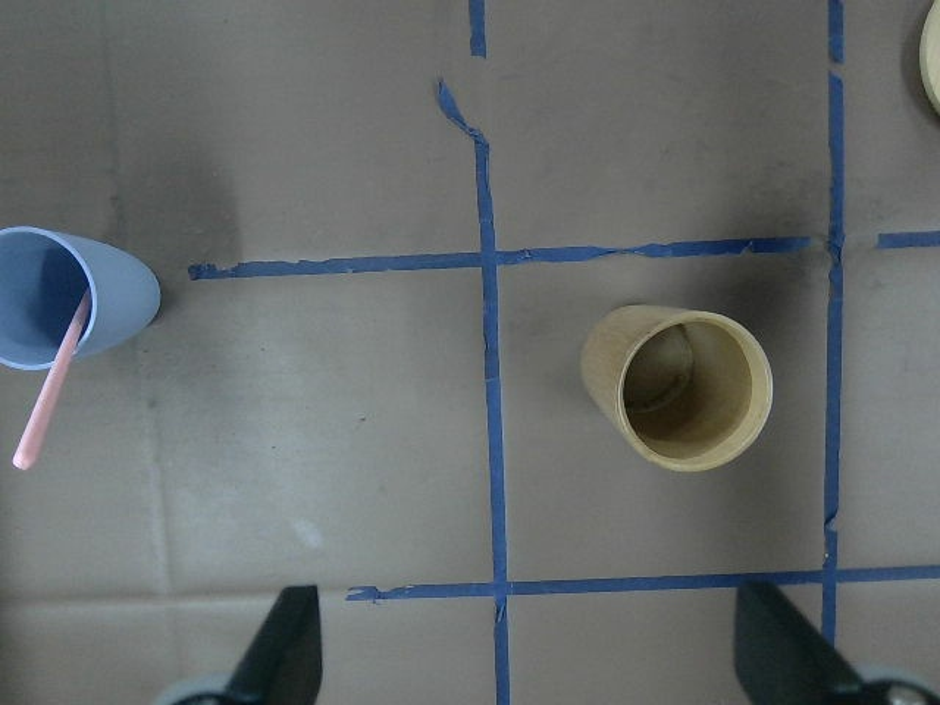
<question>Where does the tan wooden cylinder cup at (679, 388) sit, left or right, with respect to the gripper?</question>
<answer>Right.</answer>
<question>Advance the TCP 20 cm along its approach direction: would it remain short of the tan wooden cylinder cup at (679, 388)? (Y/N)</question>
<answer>Y.</answer>
